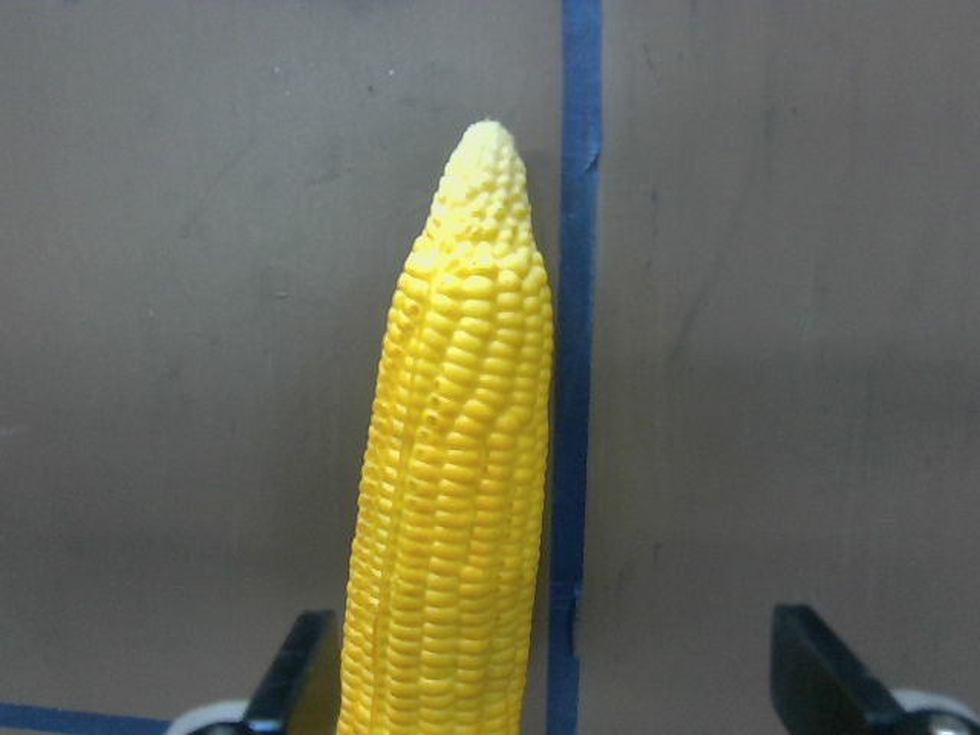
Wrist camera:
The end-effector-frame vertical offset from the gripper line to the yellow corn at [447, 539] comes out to 0.6 inches up.
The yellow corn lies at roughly 6.6 inches from the camera.
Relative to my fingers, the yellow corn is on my left.
